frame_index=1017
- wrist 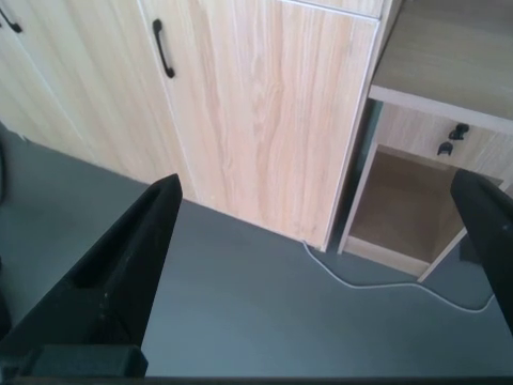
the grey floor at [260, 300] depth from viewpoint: 105.0 cm.
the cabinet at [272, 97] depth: 68.4 cm.
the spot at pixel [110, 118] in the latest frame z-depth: 98.2 cm.
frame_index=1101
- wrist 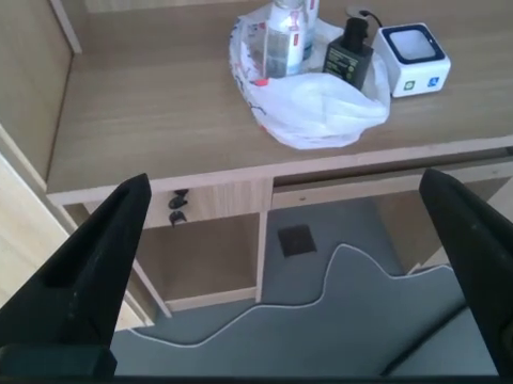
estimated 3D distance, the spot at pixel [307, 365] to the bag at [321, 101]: 77.1 cm.
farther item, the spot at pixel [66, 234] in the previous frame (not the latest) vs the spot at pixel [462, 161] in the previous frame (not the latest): The spot at pixel [66, 234] in the previous frame (not the latest).
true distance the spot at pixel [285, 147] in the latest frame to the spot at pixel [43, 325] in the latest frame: 45.2 cm.
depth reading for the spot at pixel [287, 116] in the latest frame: 46.8 cm.
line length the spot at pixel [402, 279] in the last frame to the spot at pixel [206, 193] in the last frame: 81.8 cm.
